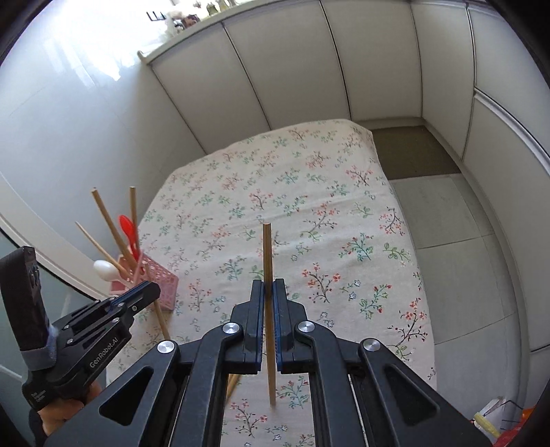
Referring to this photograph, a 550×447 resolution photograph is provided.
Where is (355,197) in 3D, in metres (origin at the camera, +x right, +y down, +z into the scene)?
(0.150, -0.060, 0.340)

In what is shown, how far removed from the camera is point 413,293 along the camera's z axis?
0.221m

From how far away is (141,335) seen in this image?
1.067 ft

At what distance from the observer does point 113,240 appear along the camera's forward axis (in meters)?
0.549

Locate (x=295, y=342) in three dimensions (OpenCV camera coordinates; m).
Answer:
(0.010, 0.040, 0.069)

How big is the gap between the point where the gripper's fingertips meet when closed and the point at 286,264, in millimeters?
189

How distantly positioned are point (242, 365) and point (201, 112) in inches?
43.86

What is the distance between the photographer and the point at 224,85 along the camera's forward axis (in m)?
0.781

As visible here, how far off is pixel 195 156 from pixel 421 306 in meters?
1.127

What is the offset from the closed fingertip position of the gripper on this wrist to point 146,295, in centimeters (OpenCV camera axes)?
(-12.0, 2.5, 4.6)

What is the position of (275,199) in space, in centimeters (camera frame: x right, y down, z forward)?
(1.4, -6.3, 40.7)

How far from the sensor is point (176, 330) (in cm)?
31.1

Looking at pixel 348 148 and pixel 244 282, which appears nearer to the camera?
pixel 244 282

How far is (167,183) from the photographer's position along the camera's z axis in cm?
61.0

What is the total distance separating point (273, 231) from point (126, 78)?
892 mm

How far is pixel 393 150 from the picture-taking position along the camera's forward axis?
2.651 feet

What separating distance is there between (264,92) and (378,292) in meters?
0.924

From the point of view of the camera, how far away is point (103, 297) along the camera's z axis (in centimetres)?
37.9

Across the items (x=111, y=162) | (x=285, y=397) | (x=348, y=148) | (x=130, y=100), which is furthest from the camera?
(x=130, y=100)

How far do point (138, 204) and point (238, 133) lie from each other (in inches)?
24.53

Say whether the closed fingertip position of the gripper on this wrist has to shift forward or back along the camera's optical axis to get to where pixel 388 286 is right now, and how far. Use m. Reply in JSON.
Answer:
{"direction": "forward", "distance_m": 0.112}

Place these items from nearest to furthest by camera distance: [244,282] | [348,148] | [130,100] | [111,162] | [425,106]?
[244,282]
[348,148]
[111,162]
[130,100]
[425,106]

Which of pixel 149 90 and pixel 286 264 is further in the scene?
pixel 149 90

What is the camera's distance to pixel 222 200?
0.461 m

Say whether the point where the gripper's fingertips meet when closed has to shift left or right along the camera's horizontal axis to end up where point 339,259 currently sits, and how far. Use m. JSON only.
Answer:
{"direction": "right", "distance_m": 0.101}

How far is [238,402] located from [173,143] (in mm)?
1007

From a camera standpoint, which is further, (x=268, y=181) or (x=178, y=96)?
(x=178, y=96)
